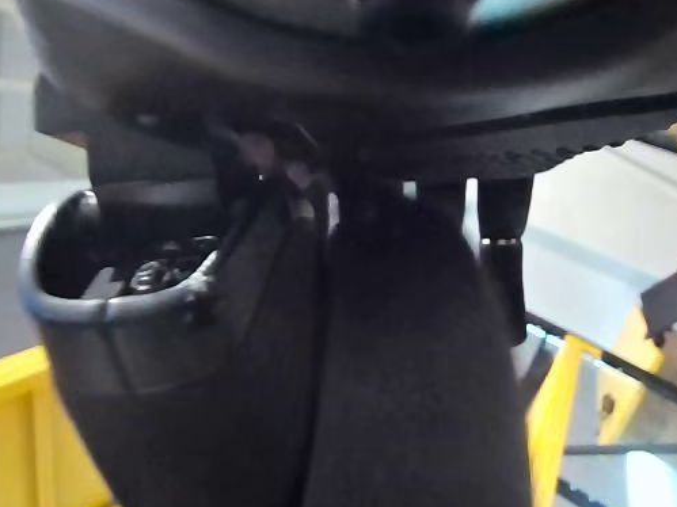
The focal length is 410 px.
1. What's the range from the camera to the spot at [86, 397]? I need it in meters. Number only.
0.066
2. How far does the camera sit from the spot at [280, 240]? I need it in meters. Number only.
0.075
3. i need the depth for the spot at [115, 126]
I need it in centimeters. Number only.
7.7
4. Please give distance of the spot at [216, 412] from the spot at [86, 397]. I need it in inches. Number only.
0.8
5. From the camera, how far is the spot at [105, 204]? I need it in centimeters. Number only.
7.9
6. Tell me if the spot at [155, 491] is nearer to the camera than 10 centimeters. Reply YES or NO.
YES.
